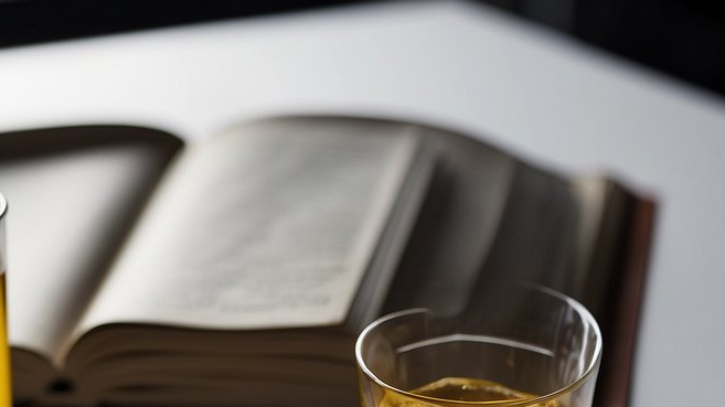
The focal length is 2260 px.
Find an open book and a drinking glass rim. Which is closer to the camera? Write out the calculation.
Open book: pixel (193, 259), depth ≈ 88.5 cm
Drinking glass rim: pixel (491, 402), depth ≈ 72.7 cm
Comparison: 72.7 < 88.5
Closer to the camera: drinking glass rim
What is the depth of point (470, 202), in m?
0.945
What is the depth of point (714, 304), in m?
0.942
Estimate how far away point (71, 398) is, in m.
0.849
